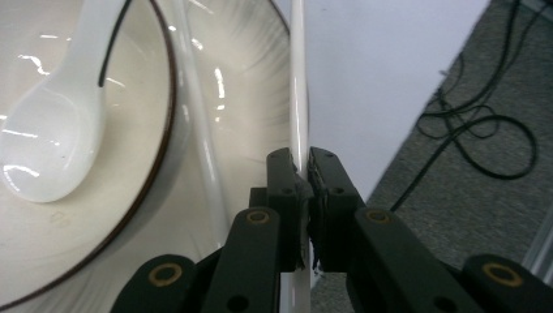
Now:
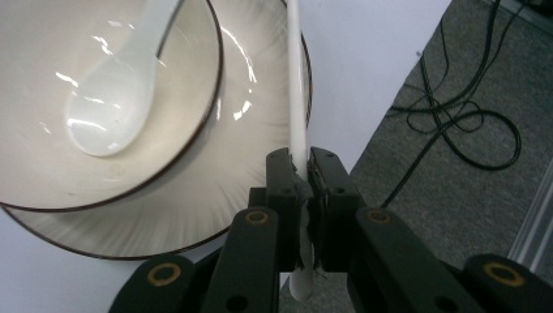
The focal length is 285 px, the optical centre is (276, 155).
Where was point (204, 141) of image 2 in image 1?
[174, 180]
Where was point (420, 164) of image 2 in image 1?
[429, 171]
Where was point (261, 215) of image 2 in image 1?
on the gripper
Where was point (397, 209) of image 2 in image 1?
[403, 217]
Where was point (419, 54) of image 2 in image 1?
[445, 72]
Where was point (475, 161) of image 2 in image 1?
[487, 169]
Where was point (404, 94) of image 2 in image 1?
hidden
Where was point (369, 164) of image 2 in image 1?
hidden
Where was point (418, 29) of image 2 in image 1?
[443, 41]
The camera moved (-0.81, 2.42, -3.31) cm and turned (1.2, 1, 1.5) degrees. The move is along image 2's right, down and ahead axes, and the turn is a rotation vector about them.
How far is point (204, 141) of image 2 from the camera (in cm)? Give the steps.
In image 1: (174, 180)
Lens distortion: small
With the camera's turn undone = (174, 180) rotated by (-1.2, -1, -1.5) degrees = (169, 189)
Parallax in y = 189 − 141 = 48 px
Pixels from centre = 189 − 155 = 34 px
Depth = (focal length × move down − pixels from centre × move ahead) ÷ parallax = (285 × 2.42 − 34 × (-3.31)) ÷ 48 = (689.7 − (-112.54)) ÷ 48 = 802.24 ÷ 48 = 16.7 cm
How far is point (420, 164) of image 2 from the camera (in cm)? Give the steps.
In image 1: (429, 171)
Lens distortion: small
With the camera's turn undone = (429, 171) rotated by (-1.2, -1, -1.5) degrees = (423, 173)
Parallax in y = 173 − 164 = 9 px, too small to triangulate
Depth by eye ≈ 85.1 cm
